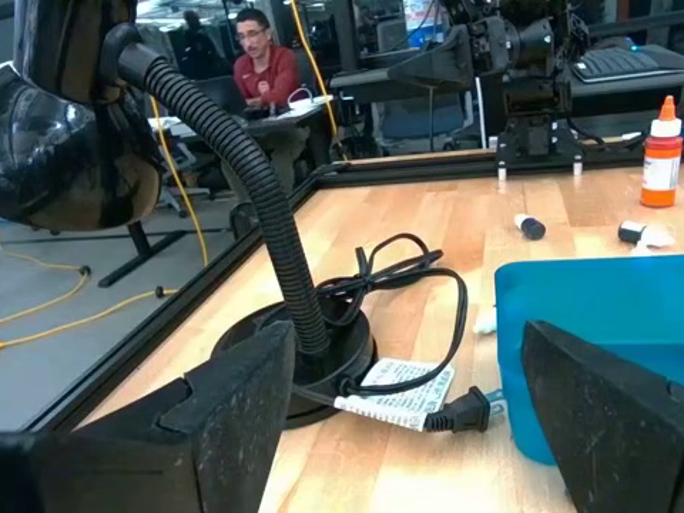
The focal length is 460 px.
- From the camera's point of view, does the orange bottle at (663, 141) need to move closer or farther to get to the white tag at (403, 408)?
- closer
- Pretend the robot grabs the white tag and brings it to the orange bottle. Does the gripper carry it left or right in the frame?
- right
- To land on the white tag, should the orange bottle move up or down on screen?
- down
